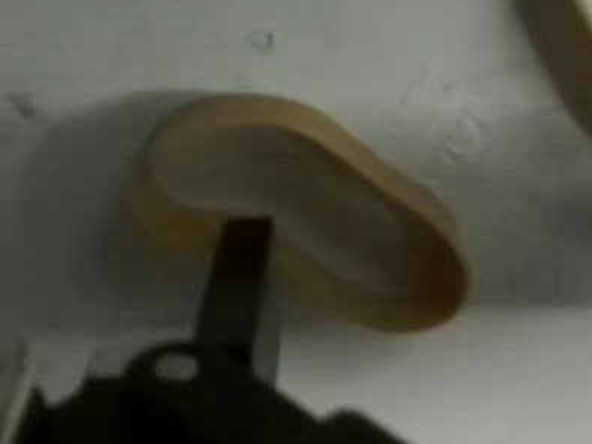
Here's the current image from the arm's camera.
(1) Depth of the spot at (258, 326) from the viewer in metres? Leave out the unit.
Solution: 0.132
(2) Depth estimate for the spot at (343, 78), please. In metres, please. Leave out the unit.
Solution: 0.164
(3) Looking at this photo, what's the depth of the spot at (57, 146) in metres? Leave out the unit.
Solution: 0.170
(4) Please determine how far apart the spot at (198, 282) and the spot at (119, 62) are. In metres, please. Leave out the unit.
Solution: 0.037
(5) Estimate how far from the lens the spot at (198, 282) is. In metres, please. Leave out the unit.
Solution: 0.177
